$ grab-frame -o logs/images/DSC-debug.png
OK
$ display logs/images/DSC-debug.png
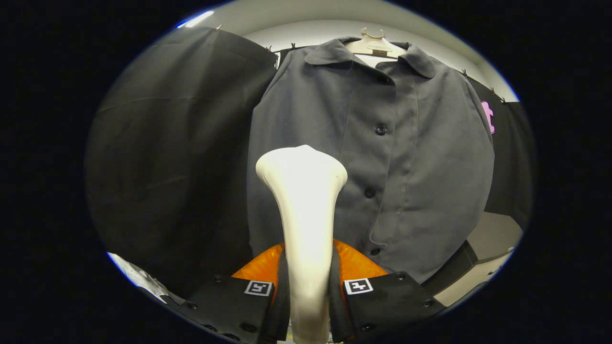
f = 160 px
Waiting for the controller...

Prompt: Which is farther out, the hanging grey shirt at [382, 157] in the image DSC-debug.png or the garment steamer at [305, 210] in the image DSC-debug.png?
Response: hanging grey shirt

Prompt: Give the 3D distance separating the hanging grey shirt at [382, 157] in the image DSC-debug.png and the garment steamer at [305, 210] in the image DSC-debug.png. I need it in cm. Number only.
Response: 13.3

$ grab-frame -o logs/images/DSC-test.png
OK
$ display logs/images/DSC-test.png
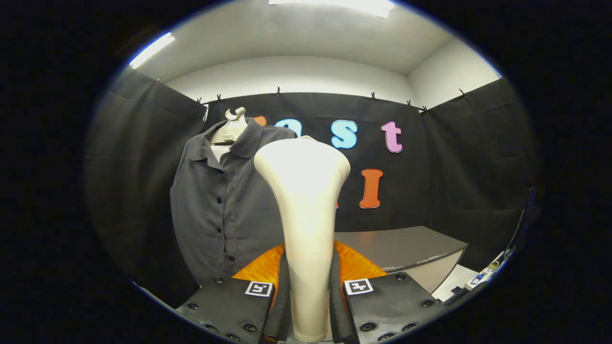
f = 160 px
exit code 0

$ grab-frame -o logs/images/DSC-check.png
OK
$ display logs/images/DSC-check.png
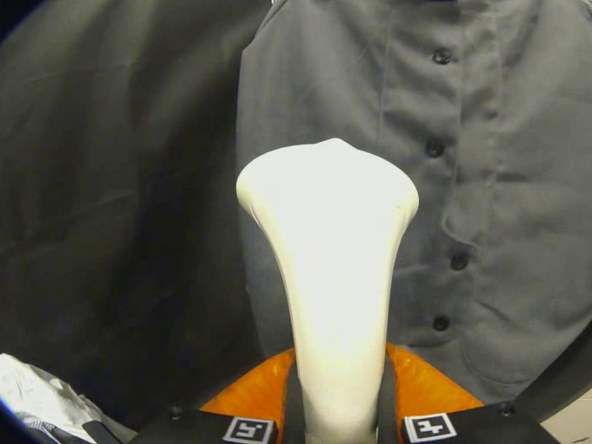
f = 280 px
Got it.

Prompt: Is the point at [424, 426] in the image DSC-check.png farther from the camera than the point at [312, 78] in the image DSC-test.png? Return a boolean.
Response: False

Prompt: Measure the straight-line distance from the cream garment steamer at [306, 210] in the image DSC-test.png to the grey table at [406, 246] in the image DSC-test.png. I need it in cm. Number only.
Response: 58.0

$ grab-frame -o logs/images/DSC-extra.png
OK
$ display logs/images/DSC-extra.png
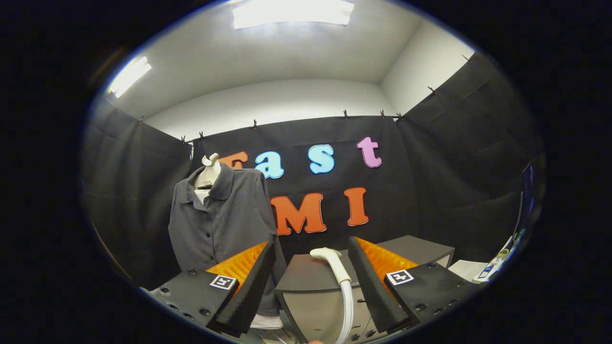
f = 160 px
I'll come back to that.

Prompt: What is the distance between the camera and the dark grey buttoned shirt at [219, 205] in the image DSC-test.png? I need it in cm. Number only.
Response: 33.4

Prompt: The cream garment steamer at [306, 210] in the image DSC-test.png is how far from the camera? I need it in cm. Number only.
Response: 11.3

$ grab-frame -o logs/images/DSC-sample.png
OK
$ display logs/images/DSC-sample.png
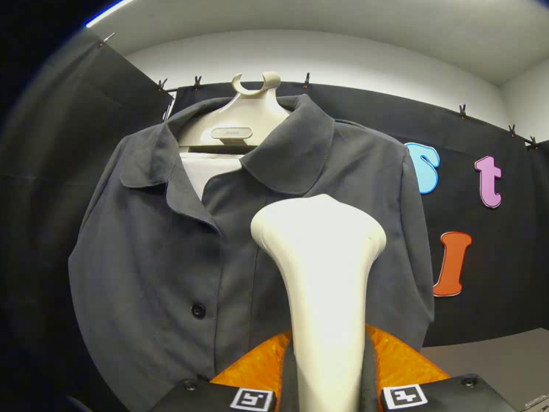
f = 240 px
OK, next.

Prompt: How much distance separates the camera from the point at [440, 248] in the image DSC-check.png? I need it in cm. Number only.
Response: 19.5

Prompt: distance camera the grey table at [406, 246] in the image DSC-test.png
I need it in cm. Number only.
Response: 46.4

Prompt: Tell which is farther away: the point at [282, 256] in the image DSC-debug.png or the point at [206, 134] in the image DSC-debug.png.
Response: point at [206, 134] in the image DSC-debug.png

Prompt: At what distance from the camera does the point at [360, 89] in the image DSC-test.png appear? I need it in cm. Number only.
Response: 136.1

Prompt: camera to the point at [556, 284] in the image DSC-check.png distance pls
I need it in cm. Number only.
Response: 14.8

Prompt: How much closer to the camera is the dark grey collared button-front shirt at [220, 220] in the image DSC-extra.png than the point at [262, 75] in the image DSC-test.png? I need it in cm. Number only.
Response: 89.5

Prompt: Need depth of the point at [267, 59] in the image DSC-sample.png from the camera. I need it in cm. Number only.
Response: 157.7

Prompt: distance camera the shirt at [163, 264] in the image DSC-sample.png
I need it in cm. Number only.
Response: 22.5

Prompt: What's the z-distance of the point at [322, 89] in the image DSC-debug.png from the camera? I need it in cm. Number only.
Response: 19.3

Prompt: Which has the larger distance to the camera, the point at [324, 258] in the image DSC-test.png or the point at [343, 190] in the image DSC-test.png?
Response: point at [343, 190] in the image DSC-test.png

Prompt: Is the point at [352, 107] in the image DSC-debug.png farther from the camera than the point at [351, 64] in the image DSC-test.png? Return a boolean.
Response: False

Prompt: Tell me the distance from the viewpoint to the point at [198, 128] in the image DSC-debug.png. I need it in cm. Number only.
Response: 50.5

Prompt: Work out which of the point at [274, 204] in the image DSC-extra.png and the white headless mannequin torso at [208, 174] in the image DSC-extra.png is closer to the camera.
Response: white headless mannequin torso at [208, 174] in the image DSC-extra.png

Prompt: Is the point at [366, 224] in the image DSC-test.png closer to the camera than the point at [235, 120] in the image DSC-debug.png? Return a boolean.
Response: False

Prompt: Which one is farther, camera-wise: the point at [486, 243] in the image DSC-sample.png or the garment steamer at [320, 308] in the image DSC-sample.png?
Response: point at [486, 243] in the image DSC-sample.png

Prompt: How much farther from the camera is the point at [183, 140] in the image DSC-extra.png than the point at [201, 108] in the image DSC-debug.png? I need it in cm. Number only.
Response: 70.7

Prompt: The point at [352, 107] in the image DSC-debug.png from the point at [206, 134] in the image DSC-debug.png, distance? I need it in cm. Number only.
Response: 63.6

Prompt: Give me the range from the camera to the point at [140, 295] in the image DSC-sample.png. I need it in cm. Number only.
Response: 21.7

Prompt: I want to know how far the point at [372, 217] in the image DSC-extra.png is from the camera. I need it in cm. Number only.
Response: 113.0

